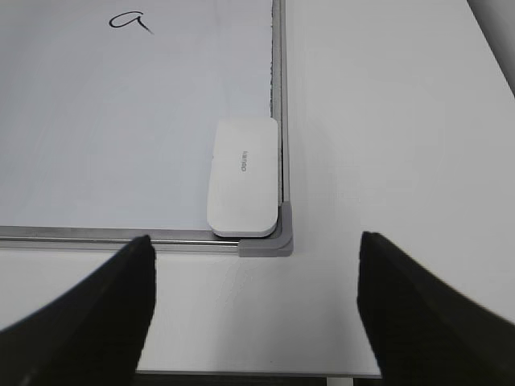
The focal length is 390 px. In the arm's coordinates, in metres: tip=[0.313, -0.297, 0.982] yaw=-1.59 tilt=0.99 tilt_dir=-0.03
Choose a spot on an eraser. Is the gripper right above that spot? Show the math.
Eraser: pixel (243, 178)
Going straight down, the gripper lands at: (247, 362)
Gap right in the picture ≈ -0.003 m
Gap up in the picture ≈ 0.158 m
Picture right, in the arm's axes = (cos(yaw), sin(yaw)) = (cos(-1.59), sin(-1.59)) = (-0.019, -1.000)
Picture up, in the arm's axes = (-sin(yaw), cos(yaw)) = (1.000, -0.019)
Move = gap right × picture right + gap up × picture up = -0.003 × (-0.019, -1.000) + 0.158 × (1.000, -0.019) = (0.158, 0.000) m
New position = tip + move = (0.313, -0.297) + (0.158, 0.000) = (0.471, -0.297) m
Distance to move = √(0.158² + 0.000²) = 0.158 m
Lined up (within 0.02 m)? 0.158 ≥ 0.02, so no
